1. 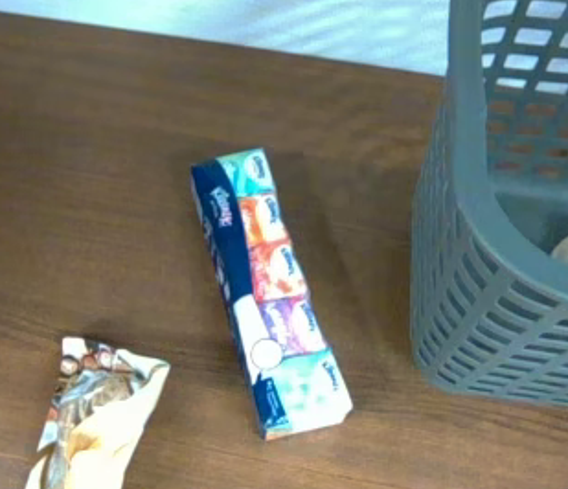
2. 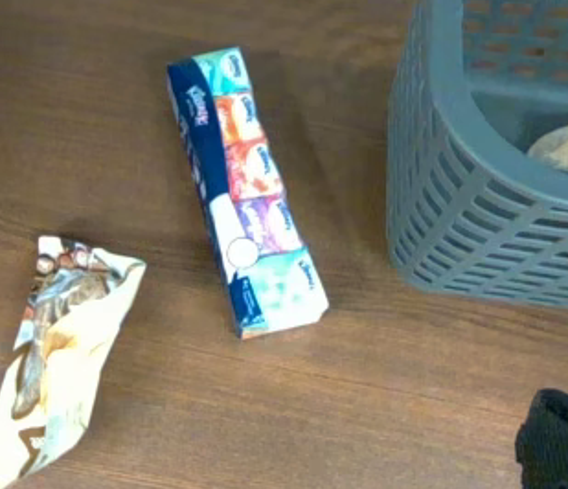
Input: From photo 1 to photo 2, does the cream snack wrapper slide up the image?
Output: yes
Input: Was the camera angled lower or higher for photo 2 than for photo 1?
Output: lower
